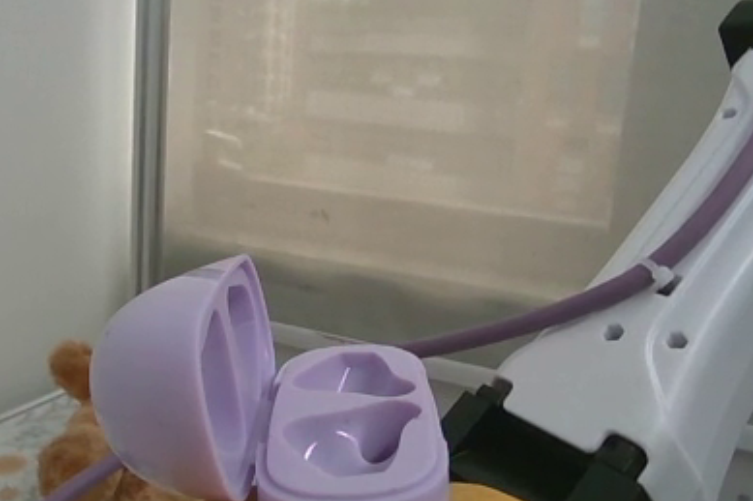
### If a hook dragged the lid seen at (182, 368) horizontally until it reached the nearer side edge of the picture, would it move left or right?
left

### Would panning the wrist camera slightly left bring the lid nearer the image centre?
yes

